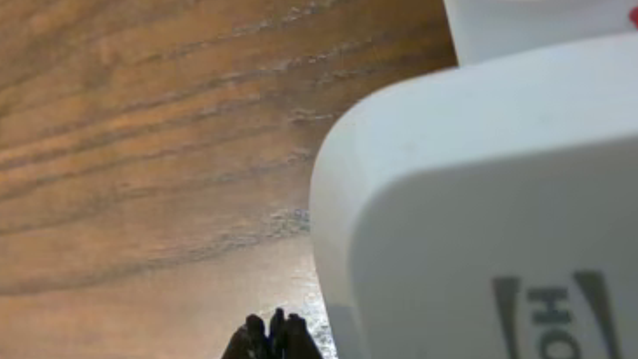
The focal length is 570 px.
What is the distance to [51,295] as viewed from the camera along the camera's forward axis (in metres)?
0.15

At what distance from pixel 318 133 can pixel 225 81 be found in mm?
23

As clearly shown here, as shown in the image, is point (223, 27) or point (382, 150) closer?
point (382, 150)

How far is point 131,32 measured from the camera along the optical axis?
4.79 inches

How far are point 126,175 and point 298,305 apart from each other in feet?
0.17

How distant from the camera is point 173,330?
14.0cm

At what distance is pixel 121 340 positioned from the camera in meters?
0.15

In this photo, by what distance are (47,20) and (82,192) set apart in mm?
43

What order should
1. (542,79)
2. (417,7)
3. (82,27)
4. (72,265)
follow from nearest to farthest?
(542,79) < (417,7) < (82,27) < (72,265)

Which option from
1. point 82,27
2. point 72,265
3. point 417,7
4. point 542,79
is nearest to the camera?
point 542,79

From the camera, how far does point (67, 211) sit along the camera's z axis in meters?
0.14

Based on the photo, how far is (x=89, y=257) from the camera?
143mm

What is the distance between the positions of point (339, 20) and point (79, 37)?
63 mm

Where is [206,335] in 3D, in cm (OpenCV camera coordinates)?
(-2.7, 3.8, 13.6)

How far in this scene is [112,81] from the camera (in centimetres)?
12.7

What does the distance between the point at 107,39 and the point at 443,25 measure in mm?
74

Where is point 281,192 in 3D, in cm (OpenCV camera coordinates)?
(-0.8, 0.3, 12.0)

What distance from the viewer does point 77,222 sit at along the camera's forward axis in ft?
0.46

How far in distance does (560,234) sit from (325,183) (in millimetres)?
23

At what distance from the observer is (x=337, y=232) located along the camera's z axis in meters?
0.06

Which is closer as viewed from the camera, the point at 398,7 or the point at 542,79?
the point at 542,79

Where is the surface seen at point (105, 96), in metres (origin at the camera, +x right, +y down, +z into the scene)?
(-0.050, -0.020, 0.128)
